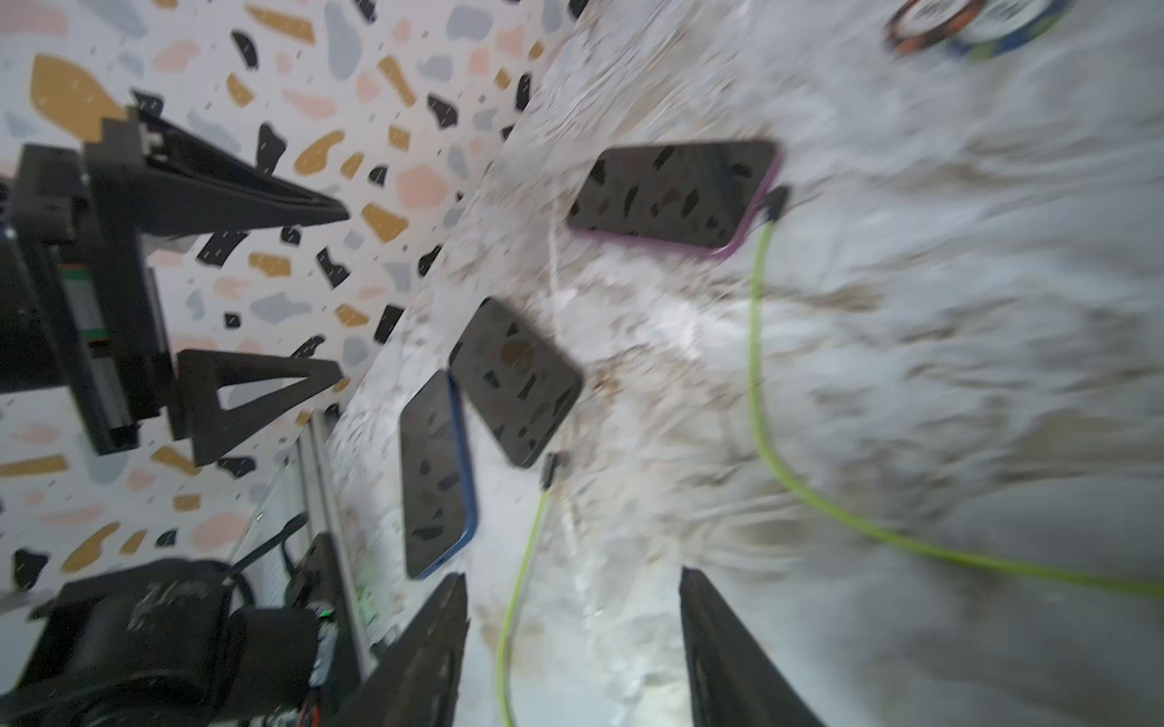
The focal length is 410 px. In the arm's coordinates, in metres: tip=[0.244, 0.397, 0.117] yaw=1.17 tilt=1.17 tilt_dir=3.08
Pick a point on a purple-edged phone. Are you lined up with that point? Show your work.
Purple-edged phone: at (668, 195)
Where the gripper would land, going straight down: (732, 619)
Error right in the picture ≈ 0.013 m (measured in the arm's xy plane; from this camera angle, the point appears left of the landing spot)
Error up in the picture ≈ 0.215 m
Picture right, in the arm's axes = (cos(yaw), sin(yaw)) = (cos(1.17), sin(1.17)) = (0.390, 0.921)
Picture up, in the arm's axes = (-sin(yaw), cos(yaw)) = (-0.921, 0.390)
Move = error right * picture right + error up * picture up = 0.013 * (0.390, 0.921) + 0.215 * (-0.921, 0.390) = (-0.193, 0.096) m
Goal = tip + move = (0.244, 0.397) + (-0.193, 0.096) = (0.051, 0.493) m
Distance to move = sqrt((-0.193)^2 + 0.096^2) = 0.216 m
Lined up (within 0.02 m)? 0.216 >= 0.02, so no
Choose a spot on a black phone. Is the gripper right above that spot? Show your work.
Black phone: at (519, 380)
Where the gripper would land, going straight down: (732, 619)
Error right in the picture ≈ -0.116 m
Error up in the picture ≈ 0.139 m
Picture right, in the arm's axes = (cos(yaw), sin(yaw)) = (cos(1.17), sin(1.17)) = (0.390, 0.921)
Picture up, in the arm's axes = (-sin(yaw), cos(yaw)) = (-0.921, 0.390)
Move = error right * picture right + error up * picture up = -0.116 * (0.390, 0.921) + 0.139 * (-0.921, 0.390) = (-0.173, -0.053) m
Goal = tip + move = (0.244, 0.397) + (-0.173, -0.053) = (0.071, 0.344) m
Distance to move = sqrt((-0.173)^2 + (-0.053)^2) = 0.181 m
Lined up (within 0.02 m)? 0.181 >= 0.02, so no
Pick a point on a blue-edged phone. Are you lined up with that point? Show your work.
Blue-edged phone: at (434, 445)
Where the gripper would land, going straight down: (732, 619)
Error right in the picture ≈ -0.208 m
Error up in the picture ≈ 0.116 m
Picture right, in the arm's axes = (cos(yaw), sin(yaw)) = (cos(1.17), sin(1.17)) = (0.390, 0.921)
Picture up, in the arm's axes = (-sin(yaw), cos(yaw)) = (-0.921, 0.390)
Move = error right * picture right + error up * picture up = -0.208 * (0.390, 0.921) + 0.116 * (-0.921, 0.390) = (-0.188, -0.146) m
Goal = tip + move = (0.244, 0.397) + (-0.188, -0.146) = (0.056, 0.251) m
Distance to move = sqrt((-0.188)^2 + (-0.146)^2) = 0.238 m
Lined up (within 0.02 m)? 0.238 >= 0.02, so no
